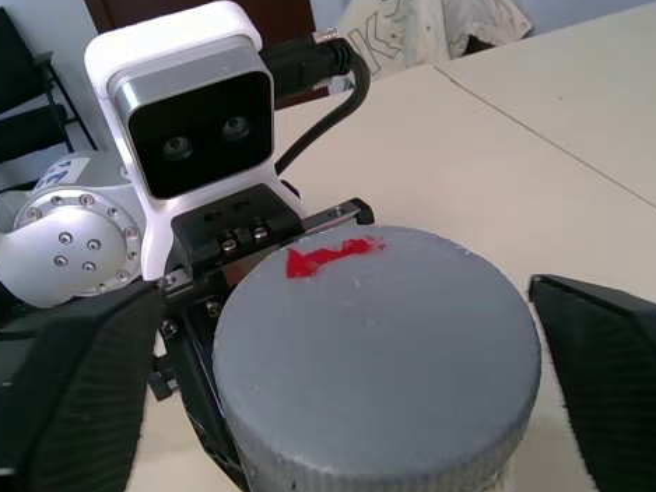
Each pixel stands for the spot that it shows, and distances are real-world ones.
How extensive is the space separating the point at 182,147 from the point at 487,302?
101 mm

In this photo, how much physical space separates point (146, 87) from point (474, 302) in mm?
99

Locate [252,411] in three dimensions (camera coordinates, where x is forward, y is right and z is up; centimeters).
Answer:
(8.3, -1.2, -2.5)

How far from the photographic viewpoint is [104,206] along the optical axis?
237 mm

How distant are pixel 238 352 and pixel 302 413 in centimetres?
1.6

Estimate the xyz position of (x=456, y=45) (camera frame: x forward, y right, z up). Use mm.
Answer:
(1143, 264, 414)

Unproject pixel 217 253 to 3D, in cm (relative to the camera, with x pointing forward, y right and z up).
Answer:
(16.3, -3.3, -0.2)

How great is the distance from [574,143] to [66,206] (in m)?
0.41

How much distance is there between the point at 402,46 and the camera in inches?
51.77

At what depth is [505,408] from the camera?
0.267ft

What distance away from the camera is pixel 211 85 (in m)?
0.14

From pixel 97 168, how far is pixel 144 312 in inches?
7.21

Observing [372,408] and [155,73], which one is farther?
[155,73]

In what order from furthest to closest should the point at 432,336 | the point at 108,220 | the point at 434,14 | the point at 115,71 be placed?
1. the point at 434,14
2. the point at 108,220
3. the point at 115,71
4. the point at 432,336

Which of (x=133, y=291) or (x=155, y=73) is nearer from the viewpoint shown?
(x=133, y=291)

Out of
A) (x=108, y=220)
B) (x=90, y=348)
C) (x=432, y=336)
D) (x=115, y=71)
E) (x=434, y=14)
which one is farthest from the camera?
(x=434, y=14)

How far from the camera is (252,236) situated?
0.548 ft

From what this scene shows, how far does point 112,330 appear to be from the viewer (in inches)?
3.04

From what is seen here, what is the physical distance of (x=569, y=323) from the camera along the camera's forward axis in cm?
8.9

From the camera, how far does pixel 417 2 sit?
48.15 inches

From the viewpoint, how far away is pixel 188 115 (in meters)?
0.15

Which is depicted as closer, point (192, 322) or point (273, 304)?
point (273, 304)

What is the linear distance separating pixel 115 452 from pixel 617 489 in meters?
0.07
